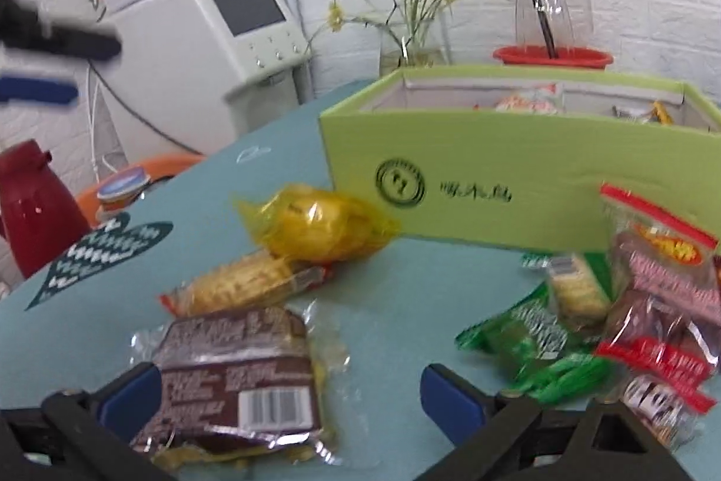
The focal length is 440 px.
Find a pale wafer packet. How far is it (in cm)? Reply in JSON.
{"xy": [242, 282], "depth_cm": 26.1}
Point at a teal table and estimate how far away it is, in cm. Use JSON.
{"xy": [402, 295], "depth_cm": 25.1}
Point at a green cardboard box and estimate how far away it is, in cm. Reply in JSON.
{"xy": [520, 164], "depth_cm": 22.6}
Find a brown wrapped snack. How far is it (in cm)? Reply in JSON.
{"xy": [238, 371], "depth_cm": 19.0}
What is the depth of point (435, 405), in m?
0.118
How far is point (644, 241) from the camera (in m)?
0.157
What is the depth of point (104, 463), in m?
0.061
